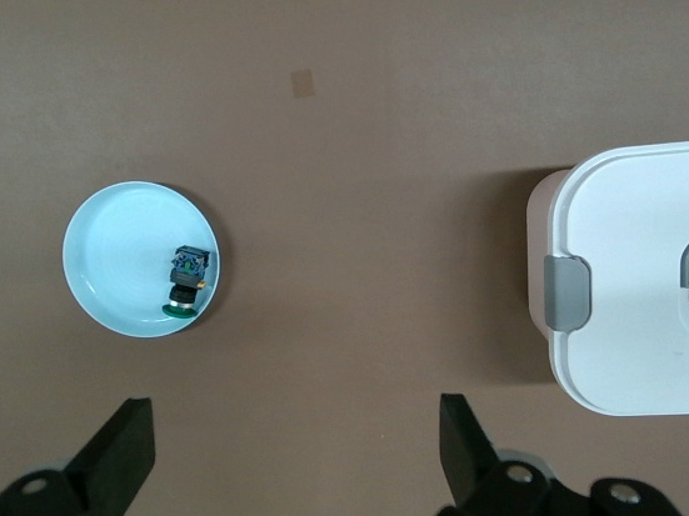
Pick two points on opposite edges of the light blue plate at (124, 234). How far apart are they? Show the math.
Actual size ≈ 18.3 cm
Opposite edges: (88, 312), (194, 206)
Size in pixels = √((194 - 88)² + (312 - 206)²) = 150 px
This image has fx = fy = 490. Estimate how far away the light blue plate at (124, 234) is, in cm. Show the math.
Distance from the camera = focal length · actual size / size in pixels = 490 · 18.3 / 150 = 59.8 cm
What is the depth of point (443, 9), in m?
0.526
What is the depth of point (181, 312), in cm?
55.6
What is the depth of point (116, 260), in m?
0.577
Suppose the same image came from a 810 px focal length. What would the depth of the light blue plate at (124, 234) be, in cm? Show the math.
Distance from the camera = focal length · actual size / size in pixels = 810 · 18.3 / 150 = 98.8 cm
